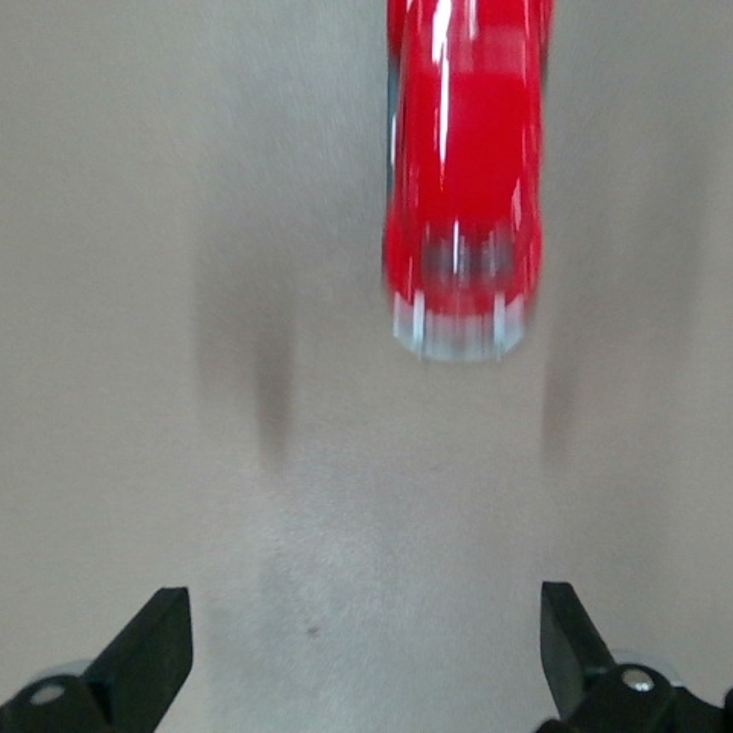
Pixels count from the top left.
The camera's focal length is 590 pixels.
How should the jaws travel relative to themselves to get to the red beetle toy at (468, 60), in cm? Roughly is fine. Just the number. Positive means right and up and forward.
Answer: (3, 14, -1)
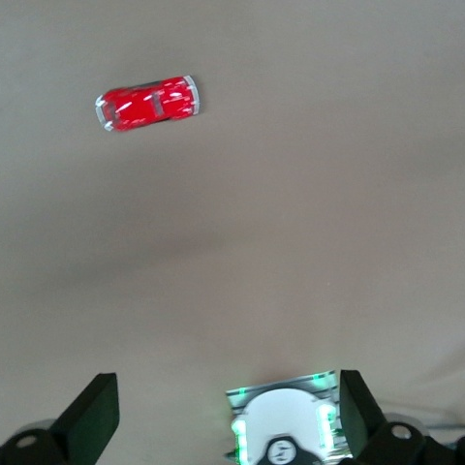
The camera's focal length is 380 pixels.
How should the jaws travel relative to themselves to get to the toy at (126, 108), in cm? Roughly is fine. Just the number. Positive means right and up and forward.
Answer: (-14, 19, 28)
